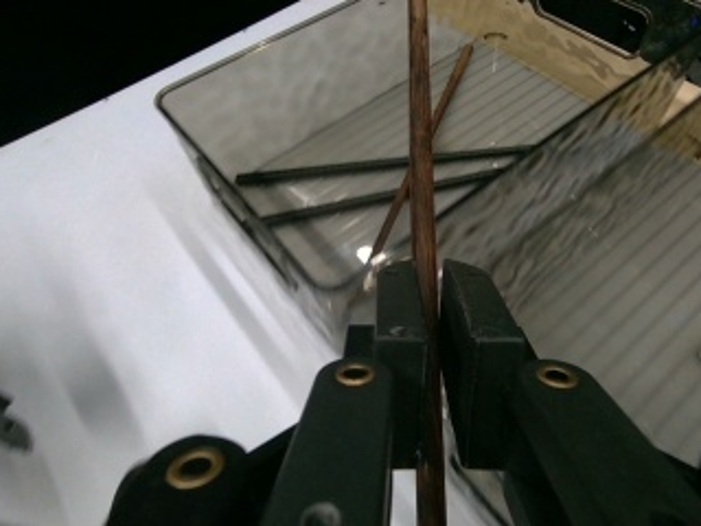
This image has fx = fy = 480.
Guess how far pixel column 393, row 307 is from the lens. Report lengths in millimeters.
83 millimeters.
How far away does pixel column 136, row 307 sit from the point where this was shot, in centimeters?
27.0 centimeters.
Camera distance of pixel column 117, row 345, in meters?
0.259 meters.
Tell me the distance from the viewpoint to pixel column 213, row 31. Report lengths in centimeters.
45.6 centimeters.
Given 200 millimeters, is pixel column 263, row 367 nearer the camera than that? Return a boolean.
False
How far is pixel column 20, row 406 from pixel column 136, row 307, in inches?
2.8 inches.
